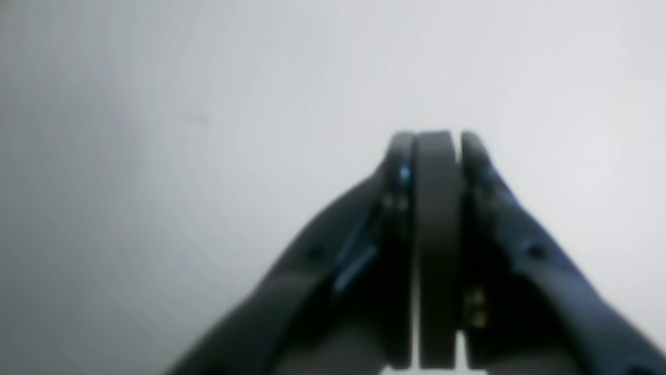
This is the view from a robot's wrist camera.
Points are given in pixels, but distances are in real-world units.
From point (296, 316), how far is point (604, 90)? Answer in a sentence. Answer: The real-world distance between point (296, 316) and point (604, 90) is approximately 200 mm.
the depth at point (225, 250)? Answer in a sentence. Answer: The estimated depth of point (225, 250) from the camera is 242 mm.
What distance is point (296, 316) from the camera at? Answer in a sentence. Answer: The camera sees point (296, 316) at a depth of 73 mm.
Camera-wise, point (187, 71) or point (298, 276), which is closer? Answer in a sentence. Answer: Measured from the camera, the closer of point (187, 71) and point (298, 276) is point (298, 276).
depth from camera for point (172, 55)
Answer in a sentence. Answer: The camera depth at point (172, 55) is 268 mm.
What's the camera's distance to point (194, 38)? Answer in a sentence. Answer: Looking through the camera, point (194, 38) is about 267 mm away.
